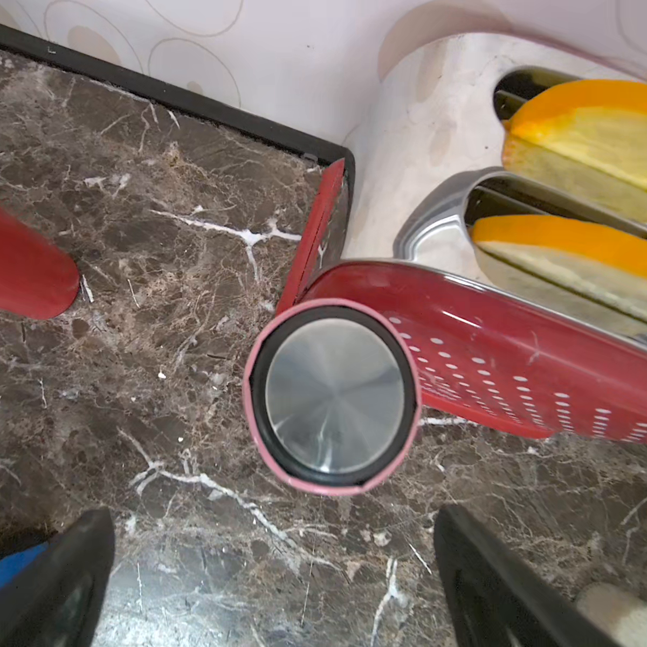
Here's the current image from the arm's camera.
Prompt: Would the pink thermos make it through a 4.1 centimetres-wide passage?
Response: No

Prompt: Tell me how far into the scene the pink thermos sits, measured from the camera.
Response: Approximately 12.6 centimetres

